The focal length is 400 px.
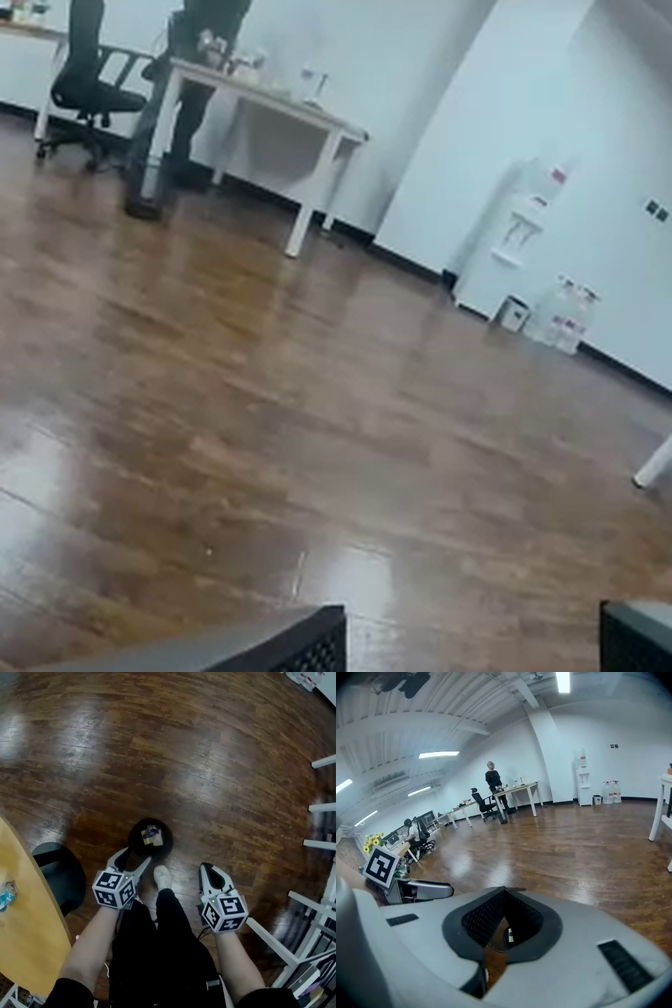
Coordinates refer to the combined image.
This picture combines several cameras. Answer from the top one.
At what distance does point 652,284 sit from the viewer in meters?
2.56

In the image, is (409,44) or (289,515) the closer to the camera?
(289,515)

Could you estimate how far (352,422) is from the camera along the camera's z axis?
1.16 meters

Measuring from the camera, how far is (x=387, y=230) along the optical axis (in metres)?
2.73

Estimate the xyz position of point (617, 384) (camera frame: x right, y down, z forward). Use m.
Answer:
(2.107, 0.329, 2.553)

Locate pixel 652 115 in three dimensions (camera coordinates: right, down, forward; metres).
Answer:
(2.038, -1.680, 2.142)

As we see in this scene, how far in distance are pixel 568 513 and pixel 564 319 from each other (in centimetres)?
193.5

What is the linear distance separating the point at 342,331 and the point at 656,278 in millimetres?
2640

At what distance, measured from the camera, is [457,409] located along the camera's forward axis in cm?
140.8

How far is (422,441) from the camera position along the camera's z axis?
117.6cm

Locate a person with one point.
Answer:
(214, 4)

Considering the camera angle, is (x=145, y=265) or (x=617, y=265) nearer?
(x=145, y=265)

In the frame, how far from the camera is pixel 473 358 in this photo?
189.6 cm

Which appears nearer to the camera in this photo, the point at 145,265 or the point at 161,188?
the point at 145,265

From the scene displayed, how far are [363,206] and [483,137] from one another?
945mm

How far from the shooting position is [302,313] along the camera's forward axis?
1662 millimetres

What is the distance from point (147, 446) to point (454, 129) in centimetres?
244.1

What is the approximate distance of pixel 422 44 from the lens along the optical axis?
7.896 ft
